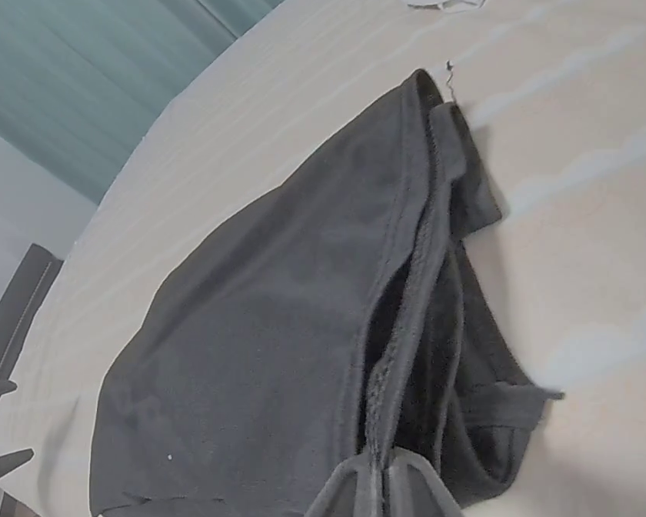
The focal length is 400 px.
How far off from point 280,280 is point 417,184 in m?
0.09

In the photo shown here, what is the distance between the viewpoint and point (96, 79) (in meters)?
1.83

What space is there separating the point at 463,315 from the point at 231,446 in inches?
4.79

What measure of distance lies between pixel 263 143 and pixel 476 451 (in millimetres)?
376

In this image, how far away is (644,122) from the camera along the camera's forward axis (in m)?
0.13

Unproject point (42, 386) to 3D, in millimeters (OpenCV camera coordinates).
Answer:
(-480, 215, 596)

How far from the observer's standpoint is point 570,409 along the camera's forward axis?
0.336 feet

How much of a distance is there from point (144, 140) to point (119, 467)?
1.41 metres

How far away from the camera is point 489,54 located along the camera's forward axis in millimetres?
231

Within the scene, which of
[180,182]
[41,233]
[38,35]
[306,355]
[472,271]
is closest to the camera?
[472,271]

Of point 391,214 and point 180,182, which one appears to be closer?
point 391,214

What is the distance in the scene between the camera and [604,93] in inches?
5.99

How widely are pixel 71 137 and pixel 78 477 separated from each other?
2.39 metres

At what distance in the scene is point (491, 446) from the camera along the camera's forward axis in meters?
0.10

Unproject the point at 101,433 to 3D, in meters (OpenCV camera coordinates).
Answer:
(-0.172, 0.132, 0.275)

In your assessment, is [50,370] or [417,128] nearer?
[417,128]

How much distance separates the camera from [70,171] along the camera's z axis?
7.724ft

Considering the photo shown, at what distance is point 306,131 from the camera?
35.8cm

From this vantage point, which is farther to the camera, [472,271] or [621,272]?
[472,271]

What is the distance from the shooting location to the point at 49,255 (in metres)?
2.26

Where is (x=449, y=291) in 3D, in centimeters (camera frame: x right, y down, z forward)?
(4.3, 1.2, 13.1)

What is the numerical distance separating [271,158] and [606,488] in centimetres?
35.9

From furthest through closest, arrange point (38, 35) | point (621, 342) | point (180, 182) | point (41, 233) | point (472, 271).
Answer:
point (41, 233), point (38, 35), point (180, 182), point (472, 271), point (621, 342)
